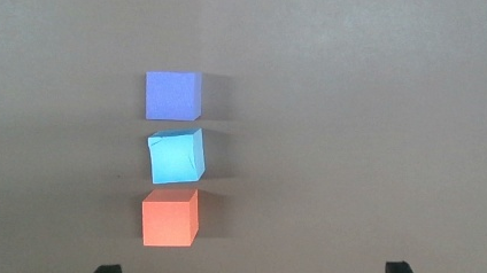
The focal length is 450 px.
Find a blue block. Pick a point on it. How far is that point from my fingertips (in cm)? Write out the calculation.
Where the fingertips would meet: pixel (255, 271), depth ≈ 16.4 cm
Blue block: pixel (175, 148), depth ≈ 56.2 cm
Forward = object depth - fingertip depth = 56.2 - 16.4 = 39.8 cm
Right of the fingertips ≈ -12.7 cm
Down from the fingertips ≈ -1.1 cm
Straight-line distance = √(forward² + right² + down²) = √(39.8² + (-12.7)² + (-1.1)²) = 41.8 cm
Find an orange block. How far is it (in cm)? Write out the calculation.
Location: (170, 208)
Edge pixels: (142, 217), (198, 217)
Apparent size = 198 - 142 = 56 px
True size ≈ 7.2 cm
Distance from the camera = focal length · true size / apparent size = 450 · 7.2 / 56 = 57.9 cm
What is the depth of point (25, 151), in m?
0.624
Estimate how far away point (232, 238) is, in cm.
64.5
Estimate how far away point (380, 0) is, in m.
0.609
